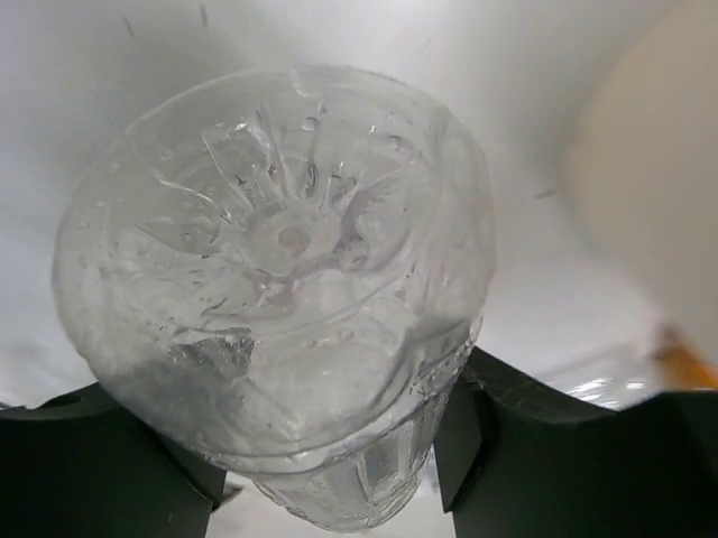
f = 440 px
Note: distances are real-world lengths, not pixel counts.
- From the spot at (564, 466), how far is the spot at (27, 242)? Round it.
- Somewhere around 25 cm.
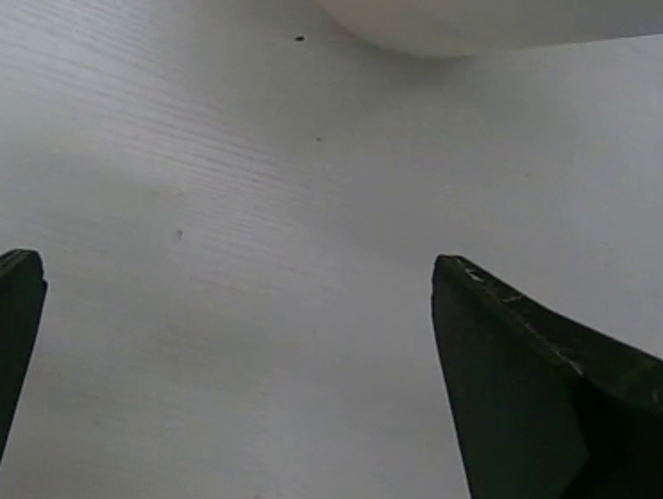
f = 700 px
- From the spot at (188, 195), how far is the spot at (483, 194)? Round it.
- Somewhere around 14 cm.
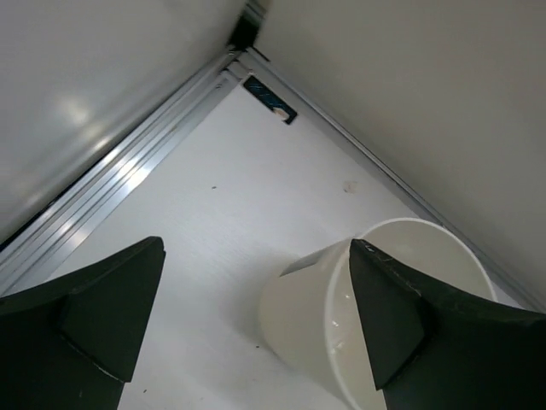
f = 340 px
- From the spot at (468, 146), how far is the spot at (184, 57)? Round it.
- Somewhere around 45 cm.
